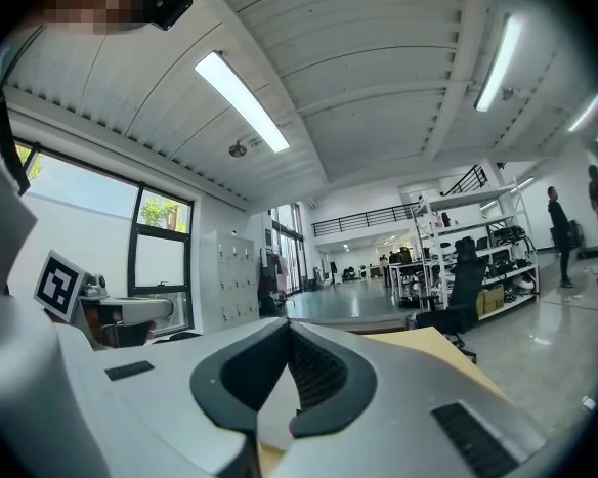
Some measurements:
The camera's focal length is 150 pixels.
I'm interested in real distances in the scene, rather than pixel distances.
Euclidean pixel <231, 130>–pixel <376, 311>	11.0ft
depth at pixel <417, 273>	11.3ft
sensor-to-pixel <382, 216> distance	13.6ft
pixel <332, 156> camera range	7.2ft
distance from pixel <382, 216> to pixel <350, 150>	8.9ft
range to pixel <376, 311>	7.6ft
